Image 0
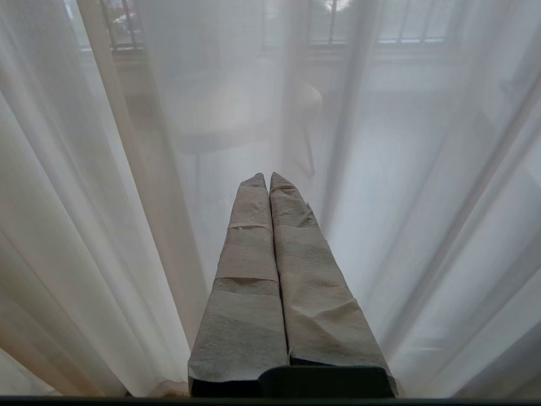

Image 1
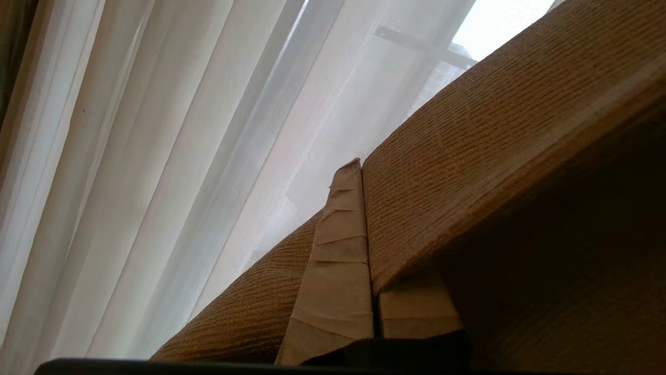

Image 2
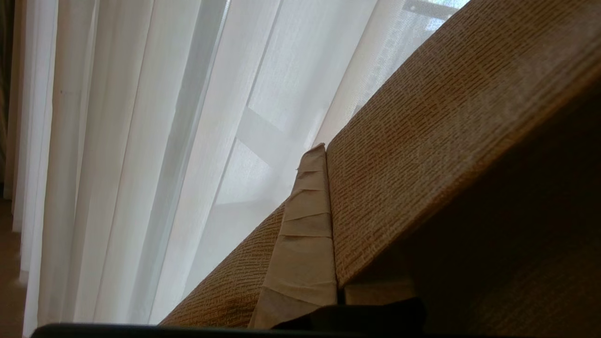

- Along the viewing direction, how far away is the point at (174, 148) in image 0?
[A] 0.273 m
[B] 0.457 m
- [B] 0.457 m
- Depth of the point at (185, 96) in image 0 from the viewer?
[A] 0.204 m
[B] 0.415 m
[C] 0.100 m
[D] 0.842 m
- [B] 0.415 m
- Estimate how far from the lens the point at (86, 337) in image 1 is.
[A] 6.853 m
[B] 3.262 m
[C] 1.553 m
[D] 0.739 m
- [D] 0.739 m
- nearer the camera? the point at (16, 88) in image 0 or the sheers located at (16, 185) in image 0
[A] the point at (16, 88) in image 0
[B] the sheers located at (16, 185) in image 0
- [A] the point at (16, 88) in image 0
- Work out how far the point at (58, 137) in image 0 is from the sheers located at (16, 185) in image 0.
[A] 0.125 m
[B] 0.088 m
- [B] 0.088 m
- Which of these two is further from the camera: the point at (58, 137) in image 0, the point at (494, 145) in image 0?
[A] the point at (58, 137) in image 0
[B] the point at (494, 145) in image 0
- [B] the point at (494, 145) in image 0
